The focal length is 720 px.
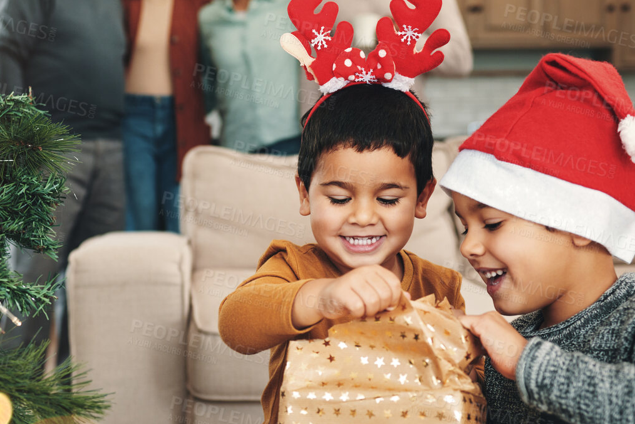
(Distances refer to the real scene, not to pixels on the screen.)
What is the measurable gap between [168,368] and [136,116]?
4.22ft

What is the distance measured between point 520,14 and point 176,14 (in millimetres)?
3087

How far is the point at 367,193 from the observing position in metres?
0.95

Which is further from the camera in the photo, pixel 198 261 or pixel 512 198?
pixel 198 261

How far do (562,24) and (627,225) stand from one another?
14.9 ft

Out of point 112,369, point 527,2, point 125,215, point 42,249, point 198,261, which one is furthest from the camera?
point 527,2

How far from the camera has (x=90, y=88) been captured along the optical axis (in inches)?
93.8

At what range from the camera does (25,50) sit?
2357mm

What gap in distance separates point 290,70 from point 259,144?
11.6 inches

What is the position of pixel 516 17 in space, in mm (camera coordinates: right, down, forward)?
(1317, -1303, 5033)

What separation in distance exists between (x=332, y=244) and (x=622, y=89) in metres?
0.40

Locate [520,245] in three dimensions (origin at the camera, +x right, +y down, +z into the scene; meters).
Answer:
(0.24, 0.04, 0.89)

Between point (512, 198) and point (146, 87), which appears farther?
point (146, 87)

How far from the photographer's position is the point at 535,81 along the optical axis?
94 cm

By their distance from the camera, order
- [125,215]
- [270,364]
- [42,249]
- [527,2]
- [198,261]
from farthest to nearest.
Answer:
[527,2]
[125,215]
[198,261]
[270,364]
[42,249]

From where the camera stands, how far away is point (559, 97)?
906 millimetres

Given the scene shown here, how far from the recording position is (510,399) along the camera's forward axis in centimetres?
95

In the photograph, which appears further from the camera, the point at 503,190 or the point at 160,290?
the point at 160,290

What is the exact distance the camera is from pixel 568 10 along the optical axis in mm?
5103

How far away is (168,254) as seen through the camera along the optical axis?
62.0 inches

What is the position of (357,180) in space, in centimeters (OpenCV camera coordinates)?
(5, -4, 95)

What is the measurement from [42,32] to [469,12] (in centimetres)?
334

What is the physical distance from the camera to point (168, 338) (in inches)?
60.4
